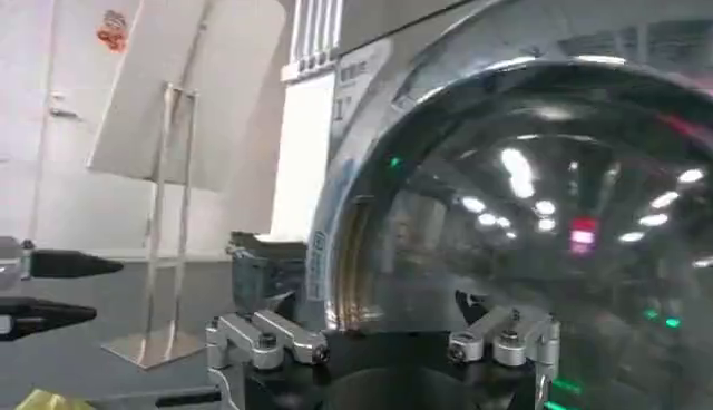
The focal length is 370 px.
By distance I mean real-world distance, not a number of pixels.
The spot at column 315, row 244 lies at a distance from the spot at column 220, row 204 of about 2.669 meters.
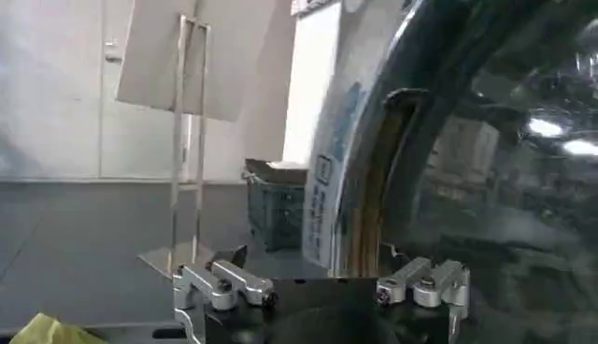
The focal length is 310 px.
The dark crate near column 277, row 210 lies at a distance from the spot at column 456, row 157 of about 1.152 meters.
